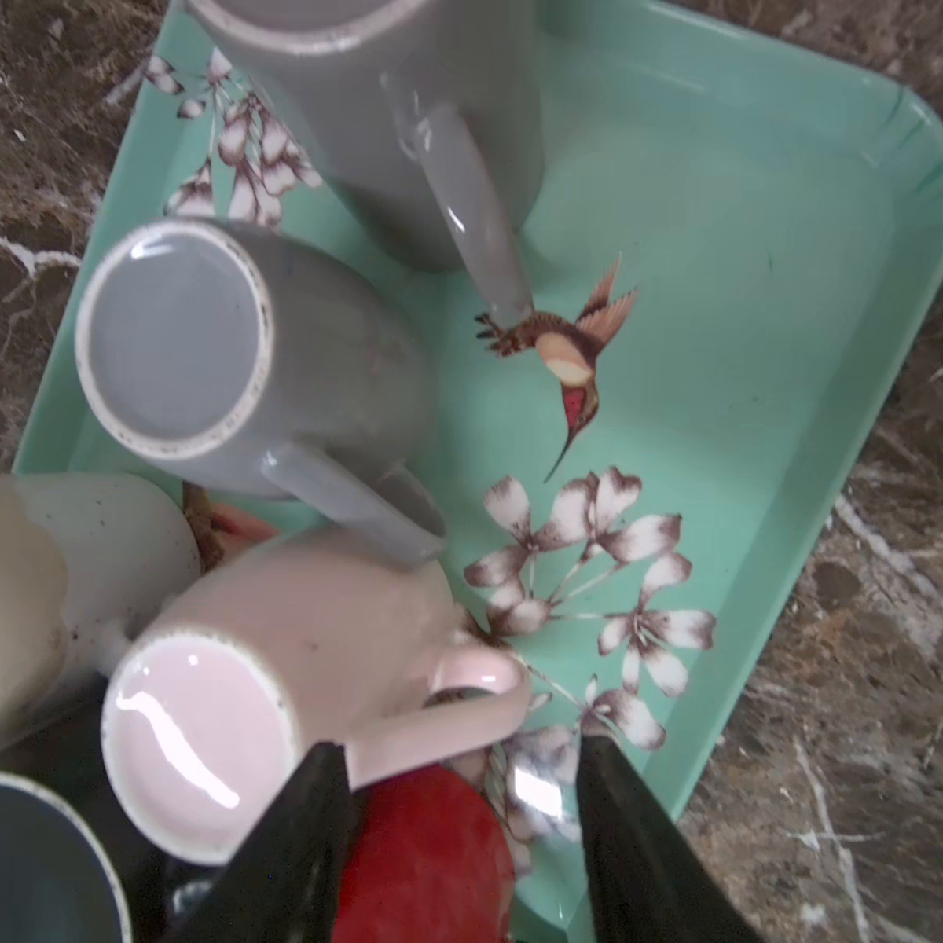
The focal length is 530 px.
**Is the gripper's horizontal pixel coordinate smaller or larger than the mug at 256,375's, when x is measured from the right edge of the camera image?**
Smaller.

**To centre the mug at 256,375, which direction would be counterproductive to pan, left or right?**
Right.

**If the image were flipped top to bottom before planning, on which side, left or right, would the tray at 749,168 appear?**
Right.

